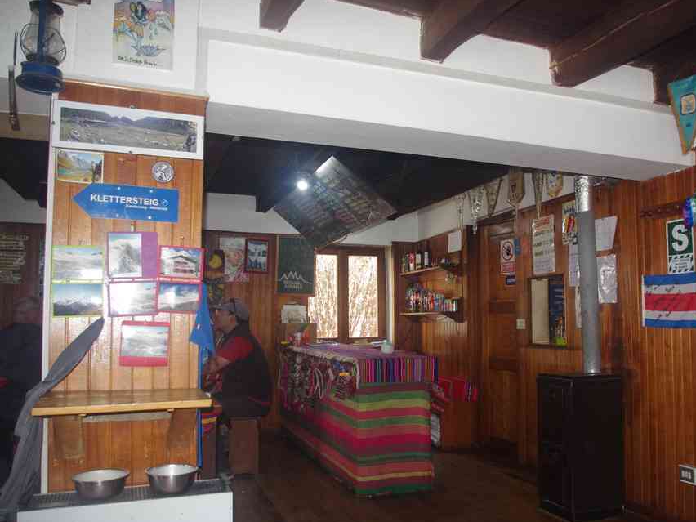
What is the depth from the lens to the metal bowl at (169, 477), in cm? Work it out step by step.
Opposite edges: (146, 474), (196, 474)
Actual size across the line of sight ≈ 16.9 cm
Size in the image = 196 - 146 = 50 px
Focal length ≈ 610 px
Distance = focal length * actual size / size in the image = 610 * 16.9 / 50 = 206.2 cm
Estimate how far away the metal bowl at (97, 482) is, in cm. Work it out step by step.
Opposite edges: (72, 480), (129, 473)
Actual size across the line of sight ≈ 18.6 cm
Size in the image = sqrt((129 - 72)^2 + (480 - 473)^2) = 57 px
Distance = focal length * actual size / size in the image = 610 * 18.6 / 57 = 199.1 cm
